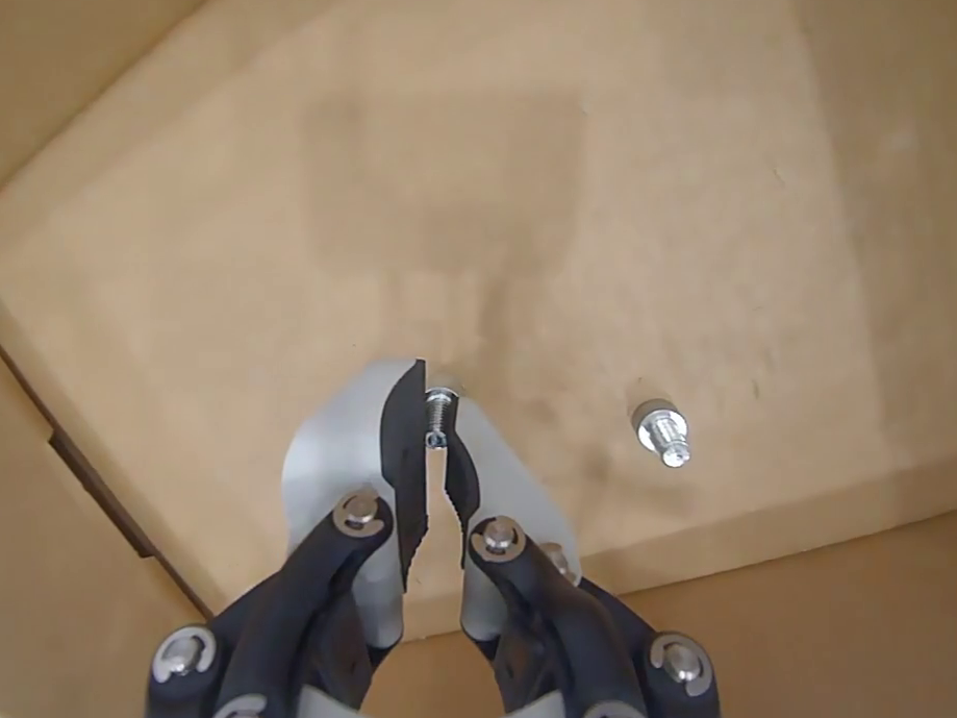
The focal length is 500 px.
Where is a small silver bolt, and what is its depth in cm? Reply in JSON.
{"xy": [662, 429], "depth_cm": 12.8}
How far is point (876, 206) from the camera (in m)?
0.106
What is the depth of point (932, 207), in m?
0.103
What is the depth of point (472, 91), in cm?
11.4
